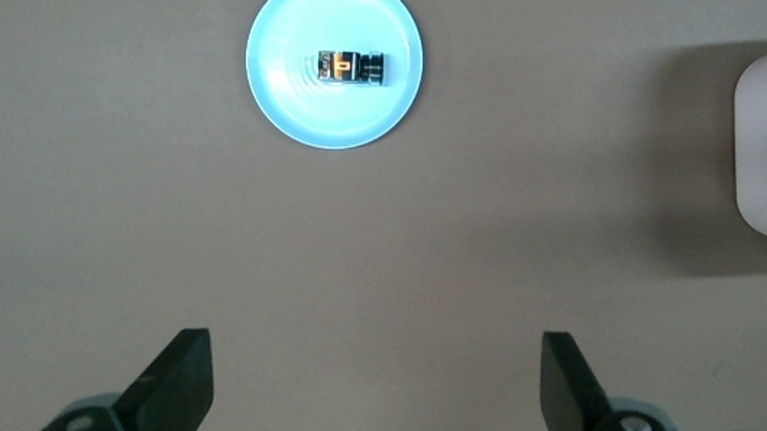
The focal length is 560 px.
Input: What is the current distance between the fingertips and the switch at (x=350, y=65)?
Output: Around 43.5 centimeters, I'd say.
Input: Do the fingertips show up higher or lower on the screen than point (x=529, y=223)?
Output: In the photo, the fingertips appear lower than point (x=529, y=223).
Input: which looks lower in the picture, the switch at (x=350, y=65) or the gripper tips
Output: The gripper tips are lower in the picture.
